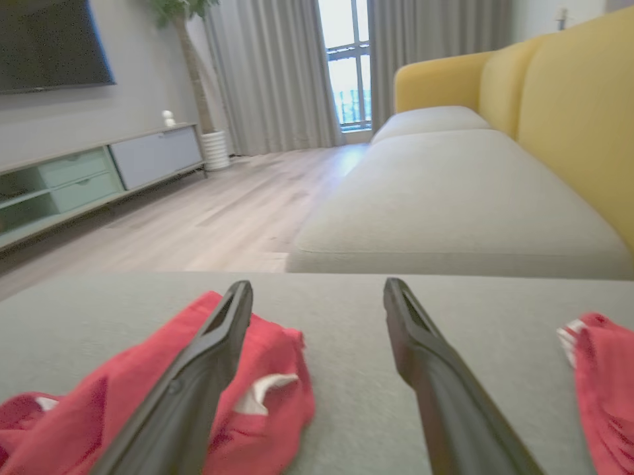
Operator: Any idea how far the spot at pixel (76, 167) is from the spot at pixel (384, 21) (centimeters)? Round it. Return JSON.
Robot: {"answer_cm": 285}
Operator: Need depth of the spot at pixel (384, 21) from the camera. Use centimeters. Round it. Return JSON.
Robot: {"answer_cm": 313}
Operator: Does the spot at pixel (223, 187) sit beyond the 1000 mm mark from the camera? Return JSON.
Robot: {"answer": true}
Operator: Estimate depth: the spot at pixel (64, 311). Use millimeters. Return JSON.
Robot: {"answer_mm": 424}
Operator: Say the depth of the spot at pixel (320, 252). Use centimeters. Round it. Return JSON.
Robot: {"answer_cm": 59}
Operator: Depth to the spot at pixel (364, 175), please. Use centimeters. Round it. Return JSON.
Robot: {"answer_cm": 91}
